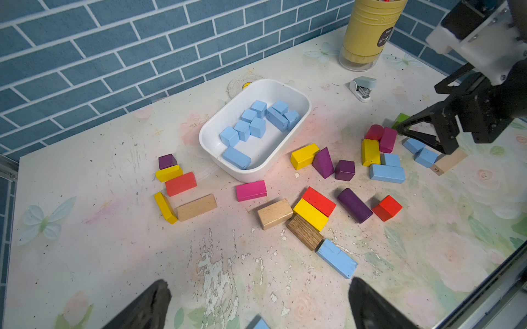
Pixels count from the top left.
[request] How much reach is still needed along the approach axis to get level with the white tub @ (268, 90)? In m, please. Tell me briefly.
[reply] About 0.424 meters, forward only.
[request] How much reach is still needed along the approach axis to get level with the purple wooden cylinder @ (354, 204)? In m, please. Tell me briefly.
[reply] About 0.212 meters, forward only.
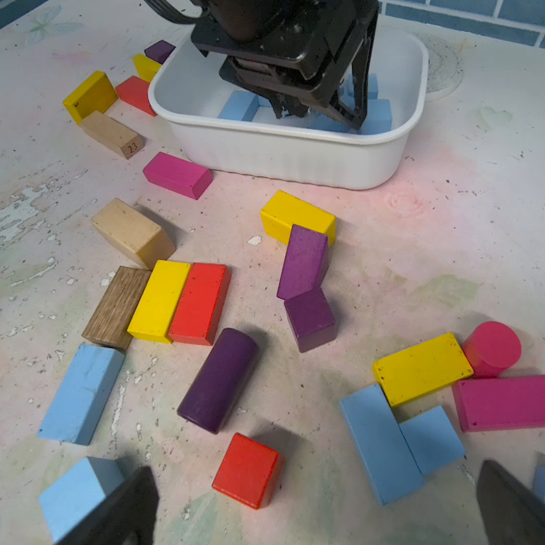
[request] How much reach is still needed along the approach axis to get level with the purple wooden cylinder @ (216, 387)? In m, please. Tell me briefly.
[reply] About 0.101 meters, forward only.
[request] How much reach is still needed along the approach axis to get level with the blue brick @ (77, 405)? In m, please. Tell me briefly.
[reply] About 0.105 meters, forward only.
